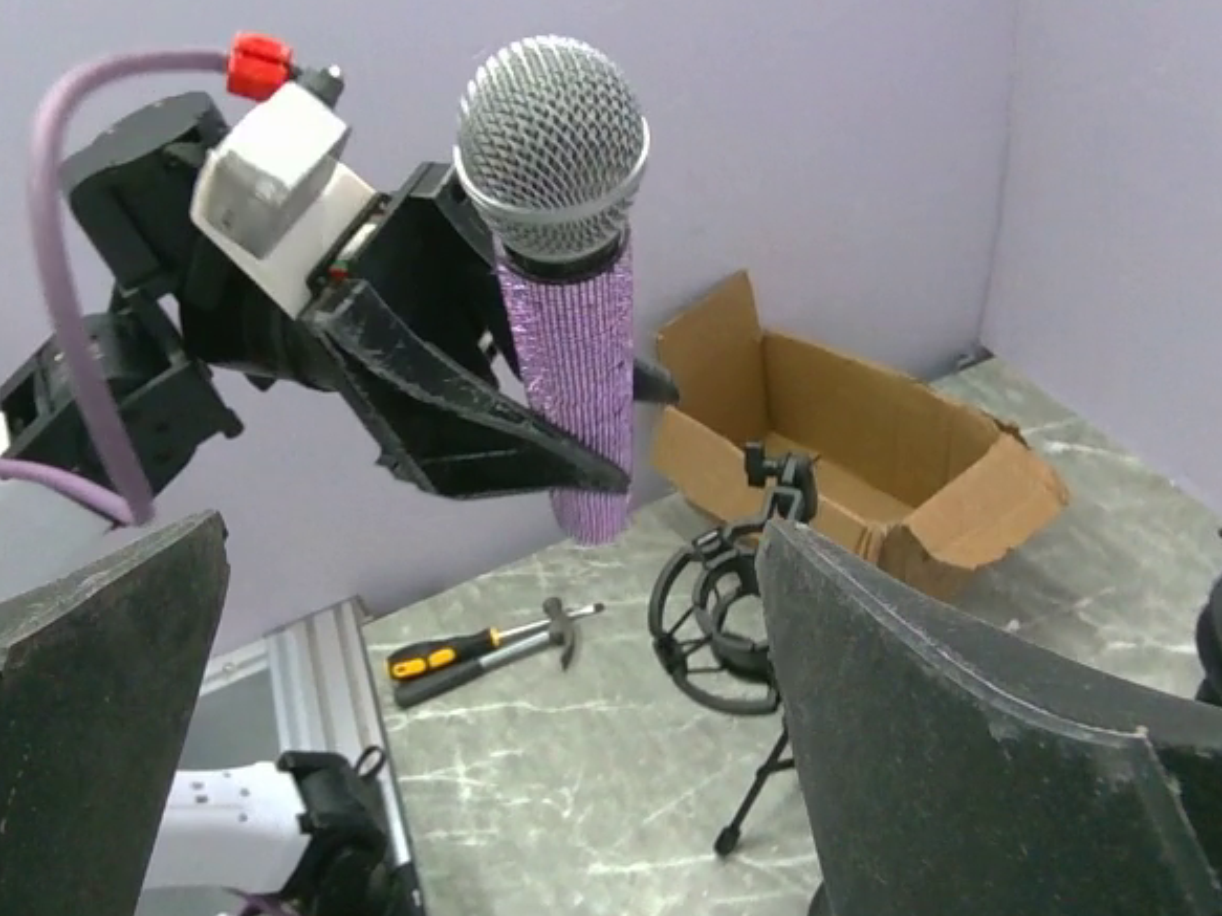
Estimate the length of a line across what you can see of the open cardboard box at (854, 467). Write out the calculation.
Real size ≈ 31.1 cm
Endpoints: (661, 357), (1007, 554)
Apparent size = √((1007 - 661)² + (554 - 357)²) = 398 px
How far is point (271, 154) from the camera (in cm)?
27.2
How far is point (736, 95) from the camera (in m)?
0.724
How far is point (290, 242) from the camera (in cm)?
30.7
